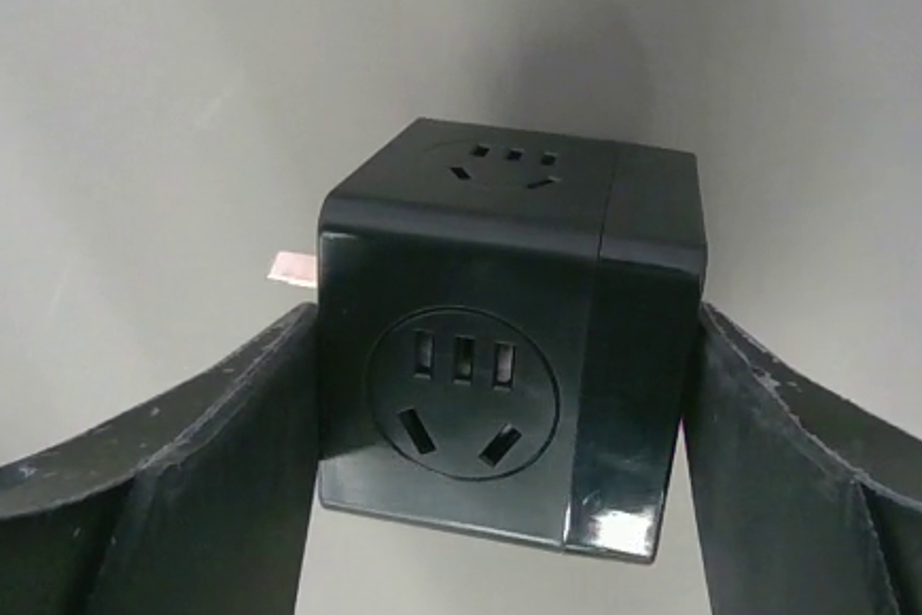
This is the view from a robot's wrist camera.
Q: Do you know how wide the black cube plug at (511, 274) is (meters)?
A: about 0.057 meters
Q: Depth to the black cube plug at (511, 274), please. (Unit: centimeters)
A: about 12.2 centimeters
